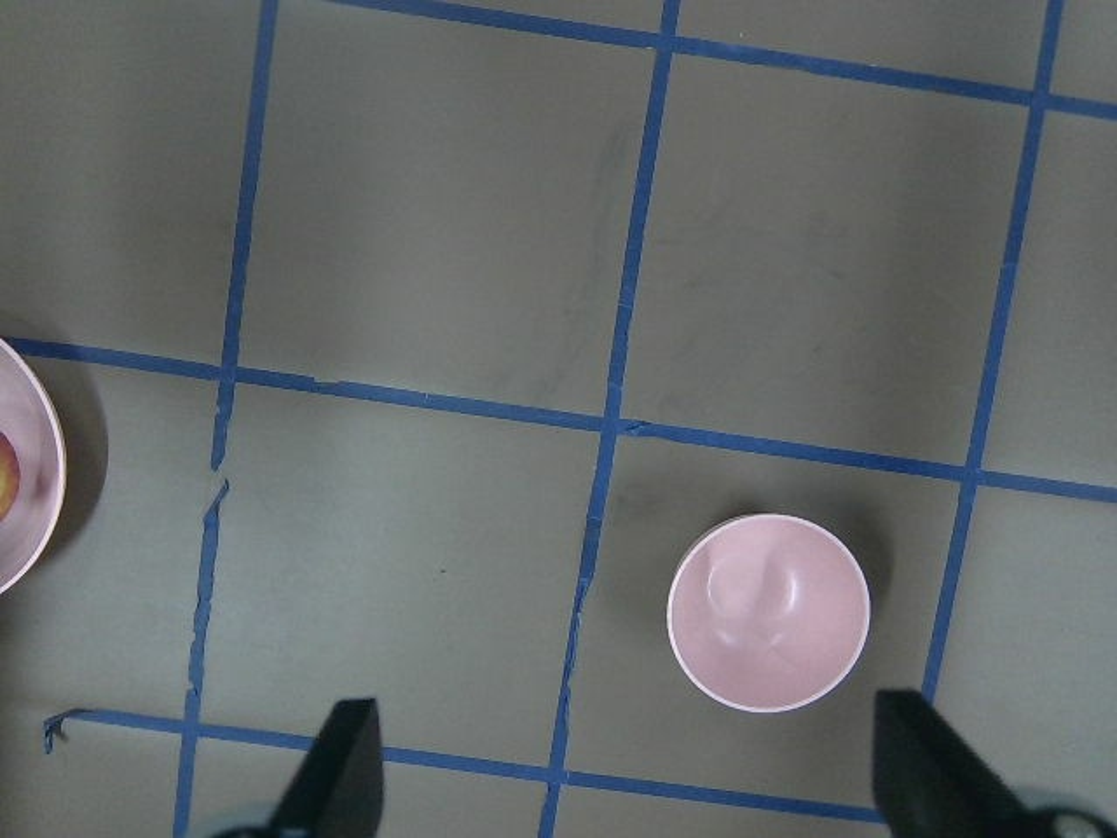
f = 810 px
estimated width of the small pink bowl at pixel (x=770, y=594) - 0.117 m.
